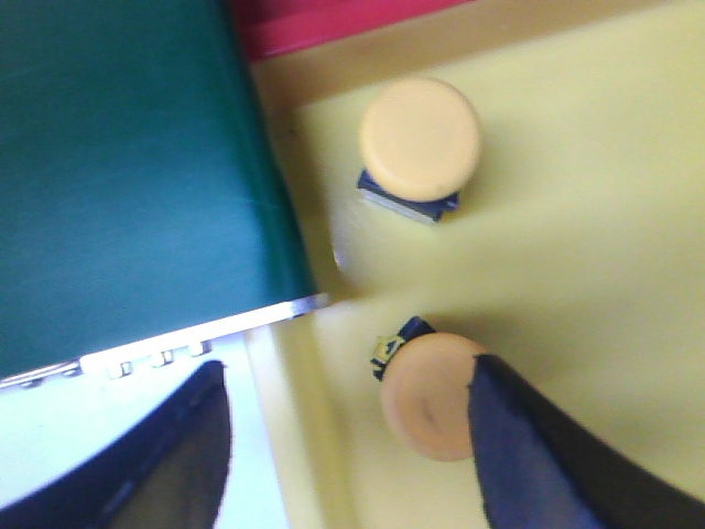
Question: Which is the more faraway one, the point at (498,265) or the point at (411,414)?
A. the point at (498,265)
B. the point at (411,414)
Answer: A

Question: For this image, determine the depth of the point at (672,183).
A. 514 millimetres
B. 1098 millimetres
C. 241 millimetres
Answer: C

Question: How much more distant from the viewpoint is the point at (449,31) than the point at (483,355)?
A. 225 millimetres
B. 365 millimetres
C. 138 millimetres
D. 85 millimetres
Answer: D

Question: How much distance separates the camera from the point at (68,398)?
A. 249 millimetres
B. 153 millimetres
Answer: A

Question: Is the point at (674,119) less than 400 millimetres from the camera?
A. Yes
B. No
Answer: A

